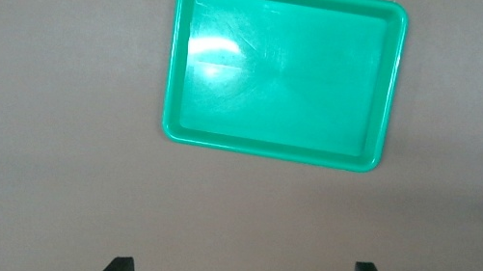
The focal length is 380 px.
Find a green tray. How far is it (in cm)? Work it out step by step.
Location: (282, 70)
Edge pixels: (171, 55), (394, 89)
Apparent size = sqrt((394 - 171)^2 + (89 - 55)^2) = 226 px
Actual size ≈ 33.6 cm
Depth = focal length * actual size / apparent size = 380 * 33.6 / 226 = 56.5 cm
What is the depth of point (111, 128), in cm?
60.0
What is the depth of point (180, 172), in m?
0.607
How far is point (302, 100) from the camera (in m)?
0.581
